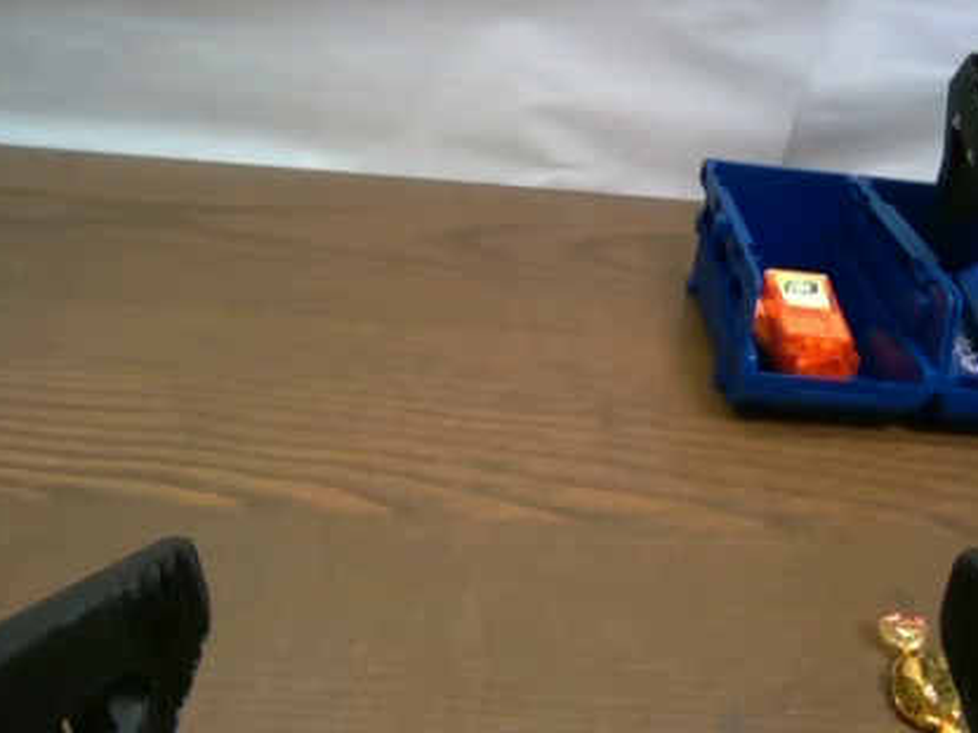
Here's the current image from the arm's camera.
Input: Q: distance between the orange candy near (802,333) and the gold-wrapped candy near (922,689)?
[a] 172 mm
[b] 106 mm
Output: [a] 172 mm
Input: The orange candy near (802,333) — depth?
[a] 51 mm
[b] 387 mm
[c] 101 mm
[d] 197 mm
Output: [b] 387 mm
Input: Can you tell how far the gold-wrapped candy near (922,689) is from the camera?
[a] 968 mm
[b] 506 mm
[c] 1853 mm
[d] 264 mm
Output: [d] 264 mm
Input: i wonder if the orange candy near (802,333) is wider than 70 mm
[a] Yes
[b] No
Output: [b] No
